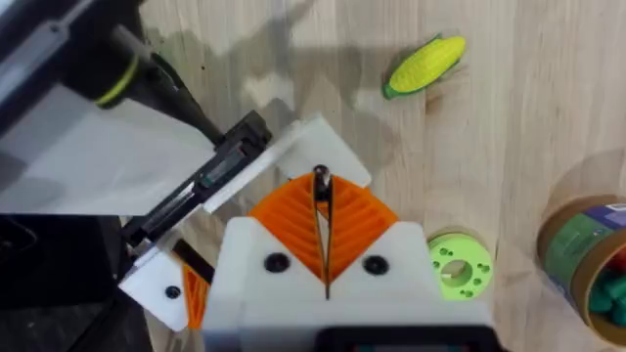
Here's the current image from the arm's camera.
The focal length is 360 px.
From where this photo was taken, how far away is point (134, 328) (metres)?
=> Approx. 1.39 metres.
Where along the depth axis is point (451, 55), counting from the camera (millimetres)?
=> Approx. 349 millimetres.
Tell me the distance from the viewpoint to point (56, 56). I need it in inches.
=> Approx. 3 inches.
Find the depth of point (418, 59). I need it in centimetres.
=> Approx. 35 centimetres.
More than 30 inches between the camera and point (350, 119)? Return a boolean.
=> False
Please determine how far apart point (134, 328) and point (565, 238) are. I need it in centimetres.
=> Approx. 150 centimetres.
